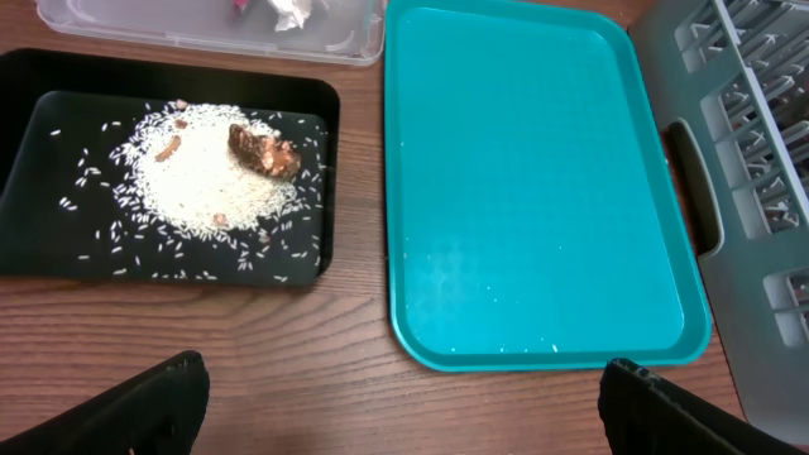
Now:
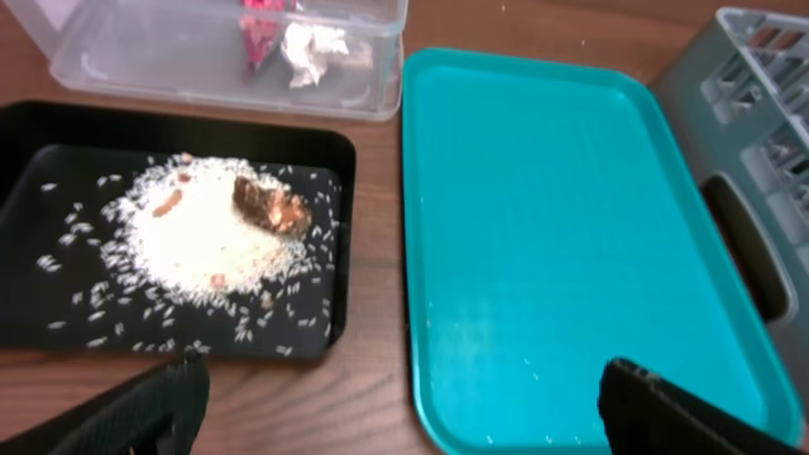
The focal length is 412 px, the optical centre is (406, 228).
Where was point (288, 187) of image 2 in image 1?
[278, 133]
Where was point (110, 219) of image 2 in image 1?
[117, 163]
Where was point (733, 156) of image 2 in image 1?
[694, 103]
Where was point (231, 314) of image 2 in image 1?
[234, 248]
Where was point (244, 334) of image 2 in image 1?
[246, 264]
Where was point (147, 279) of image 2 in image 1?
[157, 218]
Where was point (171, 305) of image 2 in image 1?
[180, 240]
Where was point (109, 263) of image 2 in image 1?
[121, 204]
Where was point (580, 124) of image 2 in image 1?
[557, 68]
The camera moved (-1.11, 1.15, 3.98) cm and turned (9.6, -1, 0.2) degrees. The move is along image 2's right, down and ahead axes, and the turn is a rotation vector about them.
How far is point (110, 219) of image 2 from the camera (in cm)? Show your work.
In image 1: (117, 163)
Lens distortion: small
Corrected for the turn = (117, 163) rotated by (-9.6, 1, -0.2) degrees = (131, 234)
Disparity in x = 131 - 110 = 21 px
Pixels from centre = 131 - 406 = -275 px
Depth = (focal length · move right - pixels from centre · move ahead) / disparity = (412 · (-1.11) - (-275) · 3.98) / 21 = (-457.32 - (-1094.5)) / 21 = 637.18 / 21 = 30.3 cm
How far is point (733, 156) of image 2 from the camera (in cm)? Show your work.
In image 1: (694, 103)
Lens distortion: small
Corrected for the turn = (694, 103) rotated by (-9.6, 1, -0.2) degrees = (694, 173)
Disparity in x = 694 - 733 = -39 px
Pixels from centre = 694 - 406 = 288 px
Depth = (focal length · move right - pixels from centre · move ahead) / disparity = (412 · (-1.11) - 288 · 3.98) / (-39) = (-457.32 - 1146.24) / (-39) = -1603.56 / (-39) = 41.1 cm
